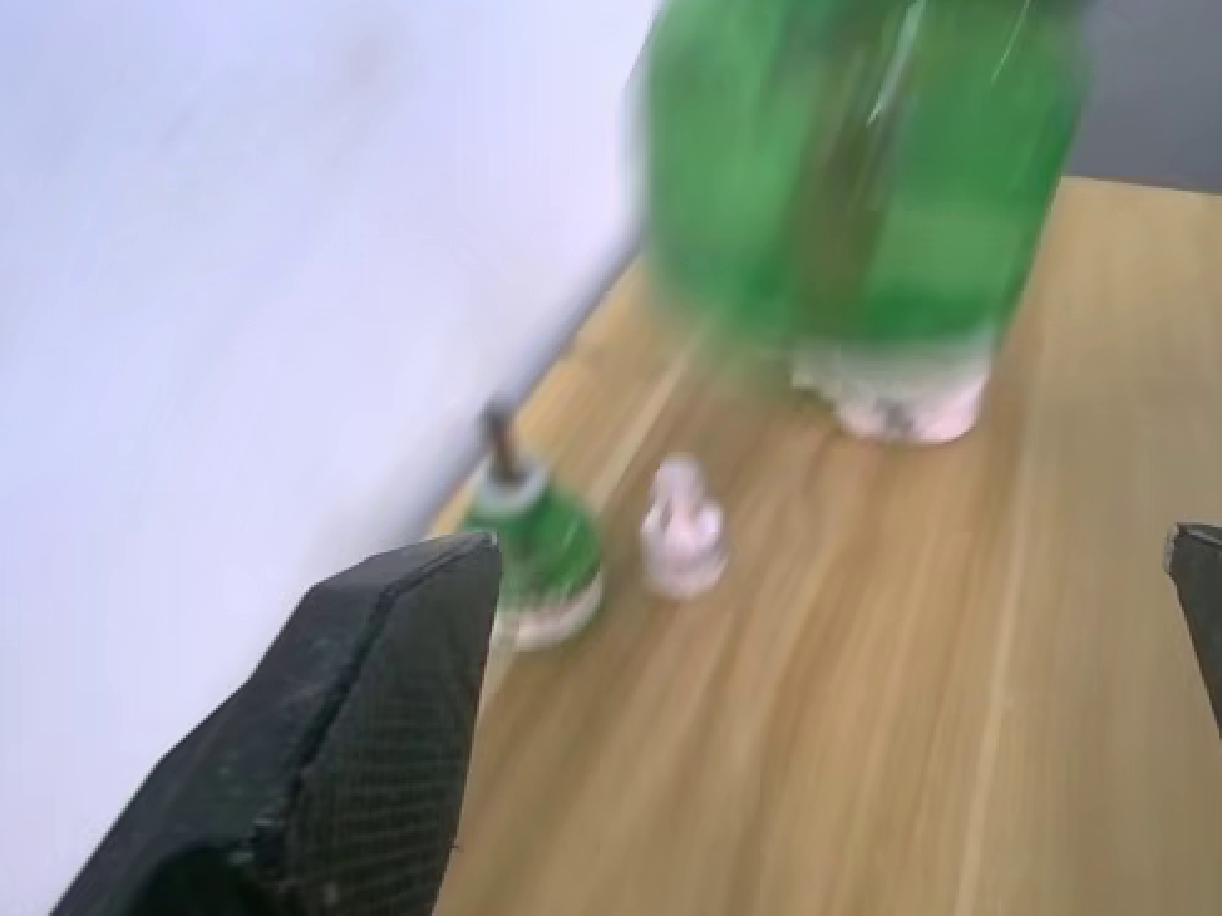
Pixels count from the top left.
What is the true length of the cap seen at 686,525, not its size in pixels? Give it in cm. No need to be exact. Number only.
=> 4
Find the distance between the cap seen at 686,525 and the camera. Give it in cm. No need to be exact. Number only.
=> 30
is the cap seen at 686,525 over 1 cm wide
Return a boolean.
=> True
